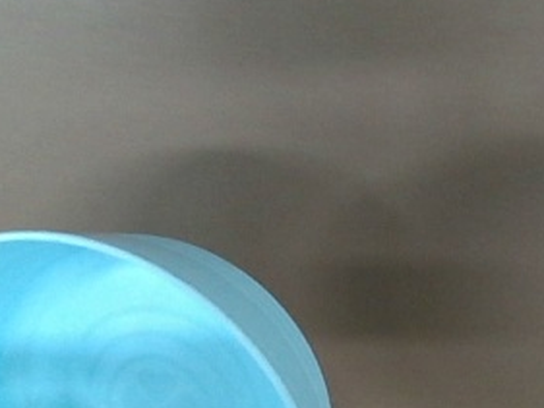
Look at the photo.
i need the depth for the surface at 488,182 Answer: Somewhere near 24.8 centimeters.
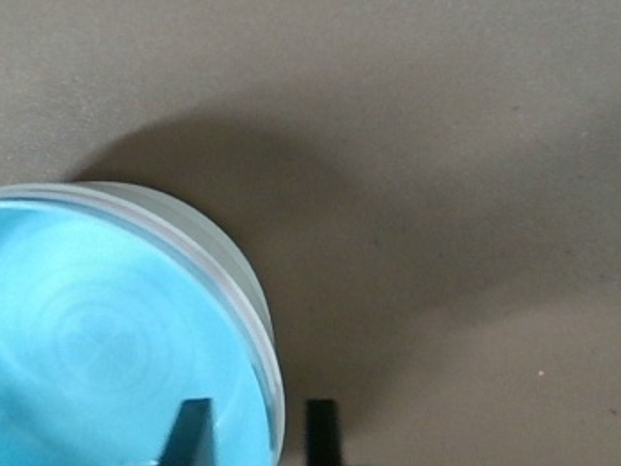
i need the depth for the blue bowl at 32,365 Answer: Somewhere near 21.9 centimeters.
